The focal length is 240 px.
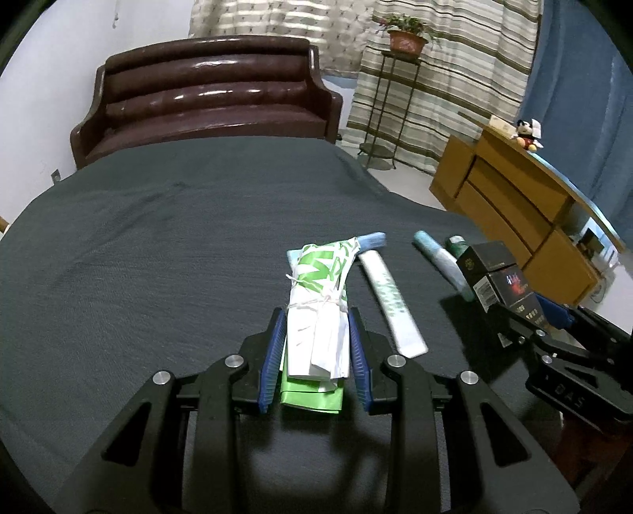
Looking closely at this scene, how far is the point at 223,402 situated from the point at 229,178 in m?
0.323

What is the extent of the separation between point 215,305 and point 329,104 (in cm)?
168.2

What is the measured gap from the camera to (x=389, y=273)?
21.4cm

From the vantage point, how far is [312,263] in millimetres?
126

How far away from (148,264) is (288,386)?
0.168 metres

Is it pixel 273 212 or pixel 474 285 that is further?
pixel 273 212

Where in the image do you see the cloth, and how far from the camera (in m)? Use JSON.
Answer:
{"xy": [158, 257], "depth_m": 0.186}

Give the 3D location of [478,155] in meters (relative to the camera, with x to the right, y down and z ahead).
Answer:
(0.943, -0.590, 1.108)

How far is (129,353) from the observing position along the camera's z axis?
0.405ft

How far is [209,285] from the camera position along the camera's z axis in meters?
0.177

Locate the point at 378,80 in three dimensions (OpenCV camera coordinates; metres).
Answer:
(0.508, -1.466, 1.600)

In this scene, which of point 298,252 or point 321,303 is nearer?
point 321,303

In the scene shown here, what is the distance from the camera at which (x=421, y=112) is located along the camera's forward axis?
161.2cm

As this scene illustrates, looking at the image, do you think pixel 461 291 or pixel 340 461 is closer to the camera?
pixel 340 461

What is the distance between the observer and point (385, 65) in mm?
1449

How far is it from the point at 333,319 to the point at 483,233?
30.2 centimetres

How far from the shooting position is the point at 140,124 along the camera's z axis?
1204 millimetres

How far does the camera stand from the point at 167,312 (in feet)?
0.502
